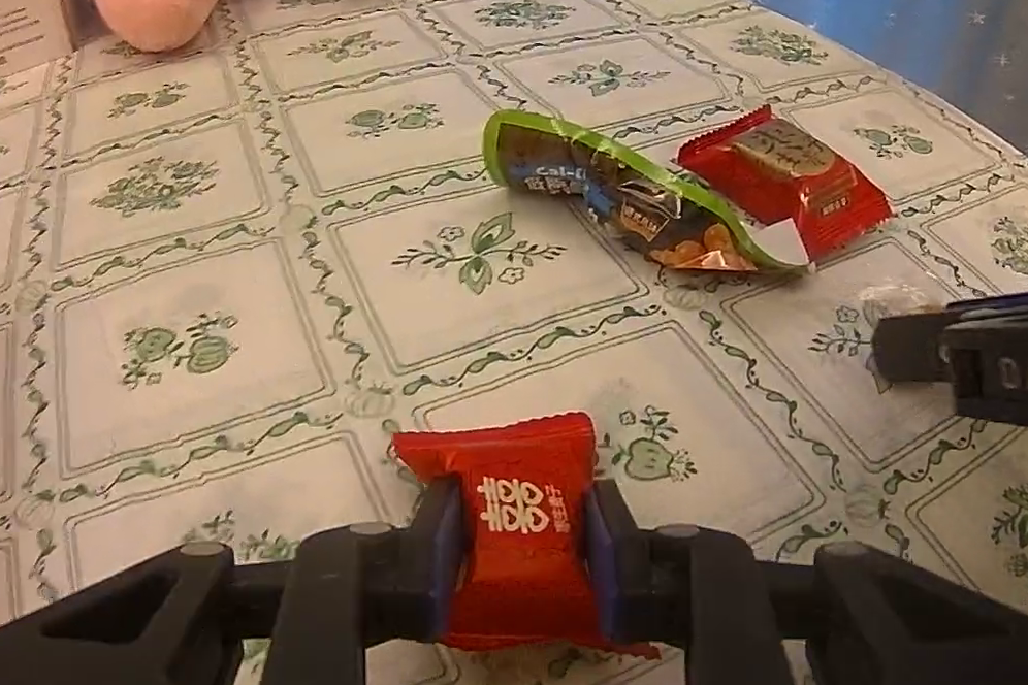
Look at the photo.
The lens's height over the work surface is 16.2 centimeters.
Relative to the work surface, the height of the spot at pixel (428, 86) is 0.0 centimeters.
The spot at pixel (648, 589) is 6.8 centimeters above the work surface.
